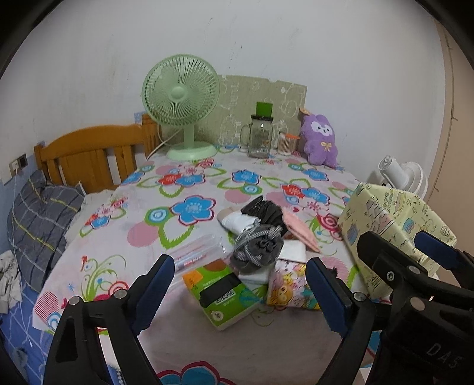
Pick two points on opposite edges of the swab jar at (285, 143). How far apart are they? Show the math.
Real size ≈ 7.0 cm
Endpoints: (277, 142), (296, 146)
Apparent size = √((296 − 277)² + (146 − 142)²) = 19 px
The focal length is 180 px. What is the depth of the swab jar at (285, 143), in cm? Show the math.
Depth = focal length × real size / apparent size = 180 × 7.0 / 19 = 66.3 cm
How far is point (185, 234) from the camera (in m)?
0.273
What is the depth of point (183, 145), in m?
0.595
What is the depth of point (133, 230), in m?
0.266
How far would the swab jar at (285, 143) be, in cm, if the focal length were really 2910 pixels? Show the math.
Depth = focal length × real size / apparent size = 2910 × 7.0 / 19 = 1072.1 cm
